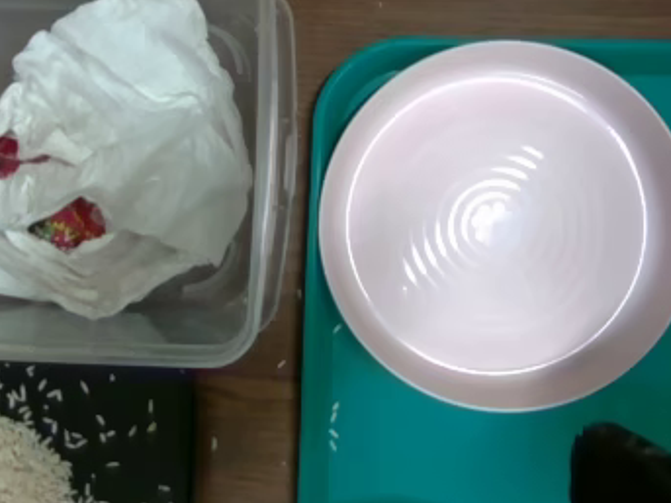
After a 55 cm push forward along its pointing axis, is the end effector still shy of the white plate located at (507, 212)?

no

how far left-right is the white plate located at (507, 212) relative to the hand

It's 124 mm to the right.

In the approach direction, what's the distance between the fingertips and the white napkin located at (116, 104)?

Looks like 247 mm.

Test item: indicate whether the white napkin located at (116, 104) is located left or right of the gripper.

The answer is left.

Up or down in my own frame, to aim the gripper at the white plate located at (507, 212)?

You'd move down.

